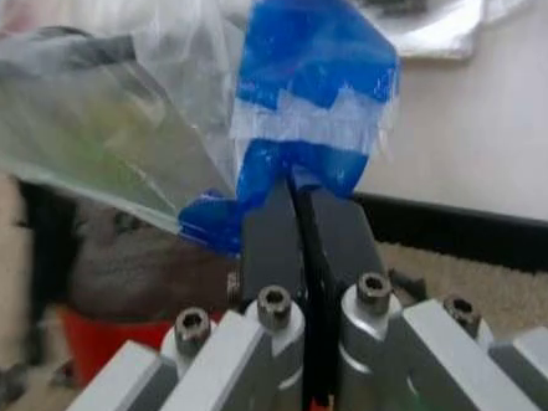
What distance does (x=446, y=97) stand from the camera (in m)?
0.467

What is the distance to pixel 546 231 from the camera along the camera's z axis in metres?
0.447

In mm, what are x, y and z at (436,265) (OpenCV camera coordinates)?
(196, 54, 504)

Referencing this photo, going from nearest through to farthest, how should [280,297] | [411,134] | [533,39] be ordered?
[280,297] → [533,39] → [411,134]

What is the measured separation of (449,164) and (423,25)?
0.126 meters

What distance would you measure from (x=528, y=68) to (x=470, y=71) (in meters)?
0.053

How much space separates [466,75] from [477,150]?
6.6 centimetres

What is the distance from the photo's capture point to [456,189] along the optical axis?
49.0cm

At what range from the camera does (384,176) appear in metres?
0.534

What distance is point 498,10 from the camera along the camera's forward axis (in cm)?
41.1

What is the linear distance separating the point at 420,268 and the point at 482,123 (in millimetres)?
144

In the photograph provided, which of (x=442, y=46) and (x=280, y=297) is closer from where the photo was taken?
(x=280, y=297)

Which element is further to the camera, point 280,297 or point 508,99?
point 508,99

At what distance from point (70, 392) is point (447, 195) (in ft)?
1.494

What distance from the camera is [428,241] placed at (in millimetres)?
520

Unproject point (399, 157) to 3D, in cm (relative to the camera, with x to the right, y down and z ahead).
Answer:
(15.5, -4.6, 51.5)

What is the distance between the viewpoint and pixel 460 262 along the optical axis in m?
0.498

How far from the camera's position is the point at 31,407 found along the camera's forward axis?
15.87 inches

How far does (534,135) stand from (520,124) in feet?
0.053

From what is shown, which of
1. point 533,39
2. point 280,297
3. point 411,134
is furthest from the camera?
point 411,134

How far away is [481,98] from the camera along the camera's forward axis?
1.472 feet

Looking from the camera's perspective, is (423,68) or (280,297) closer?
(280,297)

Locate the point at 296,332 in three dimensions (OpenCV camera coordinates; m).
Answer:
(0.004, 0.020, 0.087)
